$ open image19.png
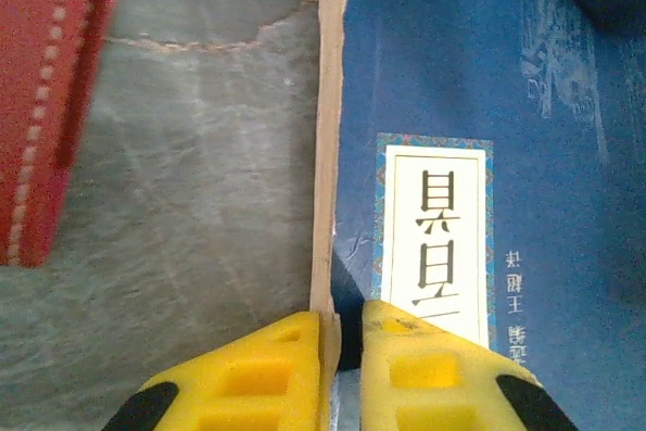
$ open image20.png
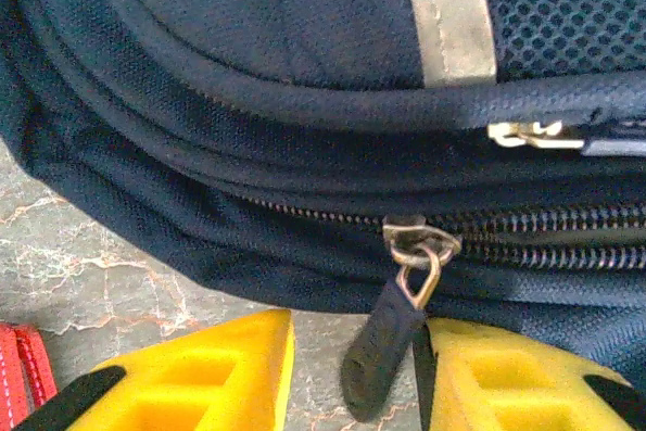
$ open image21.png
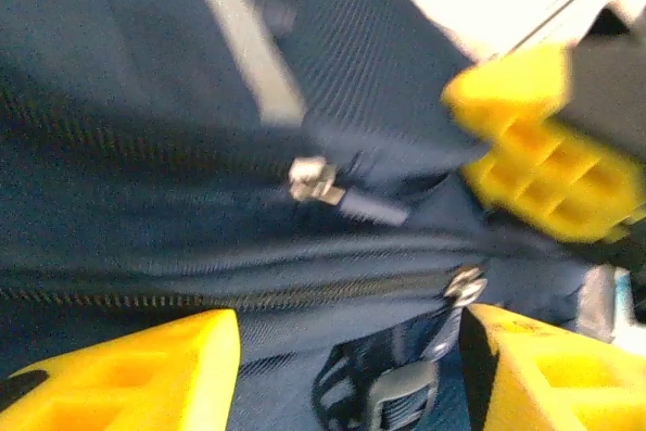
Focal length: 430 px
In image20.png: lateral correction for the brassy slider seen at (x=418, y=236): Right.
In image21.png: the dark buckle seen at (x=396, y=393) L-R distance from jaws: 0.6 inches right.
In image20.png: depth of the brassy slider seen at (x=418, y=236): 3.1 inches.
